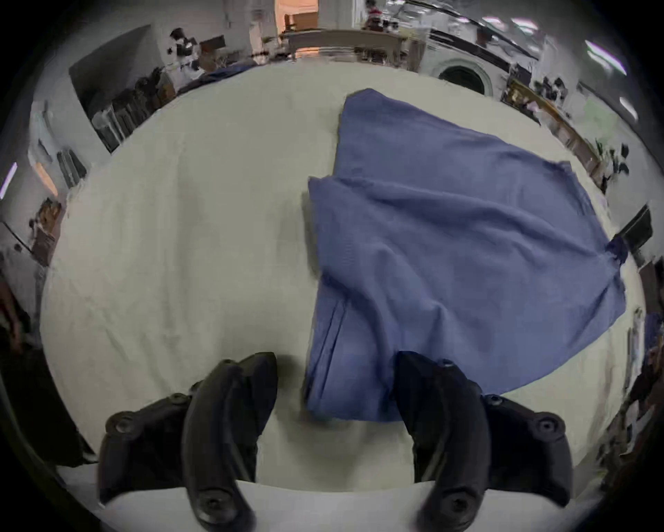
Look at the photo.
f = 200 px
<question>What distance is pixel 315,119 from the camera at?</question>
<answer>around 7.6 inches</answer>
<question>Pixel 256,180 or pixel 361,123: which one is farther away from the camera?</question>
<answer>pixel 361,123</answer>
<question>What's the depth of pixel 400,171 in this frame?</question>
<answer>around 6.8 inches</answer>
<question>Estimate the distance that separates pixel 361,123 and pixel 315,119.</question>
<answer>around 2.2 inches</answer>
